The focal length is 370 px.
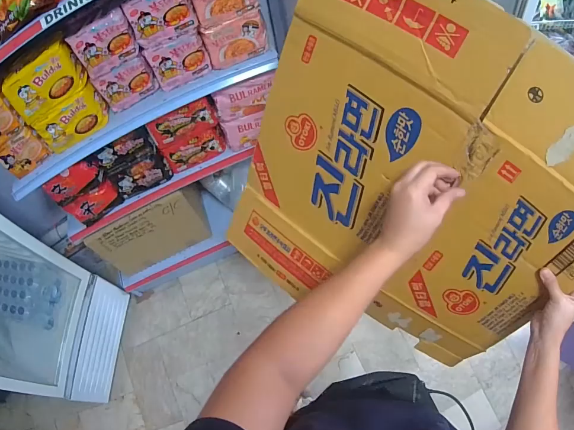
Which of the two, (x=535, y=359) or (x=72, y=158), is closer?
(x=535, y=359)

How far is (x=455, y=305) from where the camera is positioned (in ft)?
1.844

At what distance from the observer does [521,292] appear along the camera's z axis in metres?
0.471

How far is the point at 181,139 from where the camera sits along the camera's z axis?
1092 millimetres

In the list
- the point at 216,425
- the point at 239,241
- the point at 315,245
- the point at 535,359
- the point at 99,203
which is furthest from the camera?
the point at 99,203

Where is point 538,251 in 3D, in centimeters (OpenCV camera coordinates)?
(35.0, 4.4, 42.2)

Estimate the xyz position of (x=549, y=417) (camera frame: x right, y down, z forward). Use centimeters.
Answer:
(35.2, 27.3, 34.2)

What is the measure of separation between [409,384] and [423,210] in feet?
1.076

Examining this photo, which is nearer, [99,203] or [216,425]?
[216,425]

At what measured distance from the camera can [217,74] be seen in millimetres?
946

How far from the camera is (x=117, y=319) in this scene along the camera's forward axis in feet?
4.916

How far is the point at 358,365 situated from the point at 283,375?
111.3 cm

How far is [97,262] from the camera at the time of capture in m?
1.717

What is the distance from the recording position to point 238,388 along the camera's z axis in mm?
328

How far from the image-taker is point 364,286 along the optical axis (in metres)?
0.407

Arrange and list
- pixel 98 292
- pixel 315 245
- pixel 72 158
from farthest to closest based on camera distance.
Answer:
pixel 98 292 > pixel 72 158 > pixel 315 245

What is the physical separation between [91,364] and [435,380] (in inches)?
56.23

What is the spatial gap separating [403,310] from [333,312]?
314 millimetres

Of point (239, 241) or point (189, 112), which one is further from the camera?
point (189, 112)

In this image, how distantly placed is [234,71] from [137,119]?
0.298m

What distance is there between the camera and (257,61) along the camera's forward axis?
3.112ft

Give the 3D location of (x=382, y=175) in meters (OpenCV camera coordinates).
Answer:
(0.139, -0.059, 0.523)

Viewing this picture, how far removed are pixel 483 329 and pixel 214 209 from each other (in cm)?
129.1
